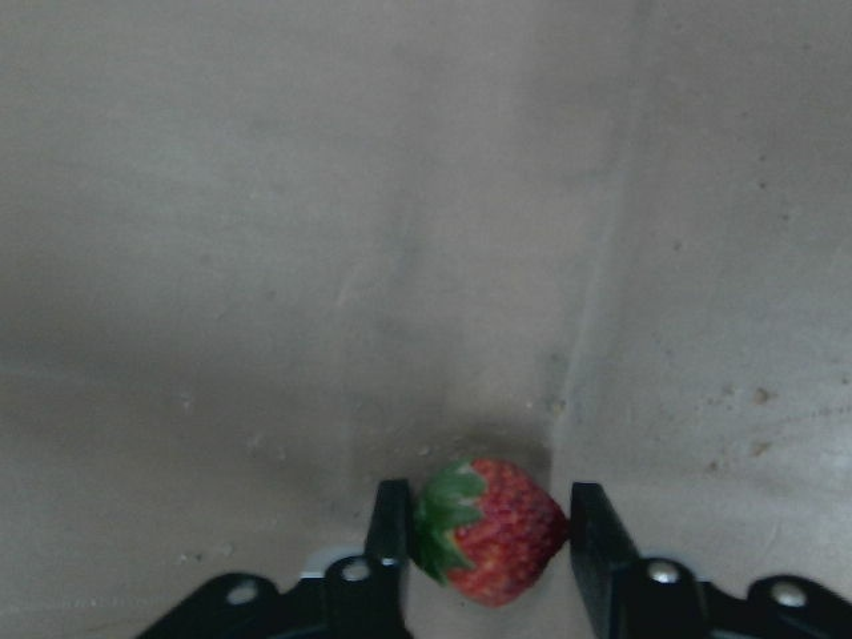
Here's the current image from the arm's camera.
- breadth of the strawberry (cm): 3
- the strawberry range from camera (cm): 13
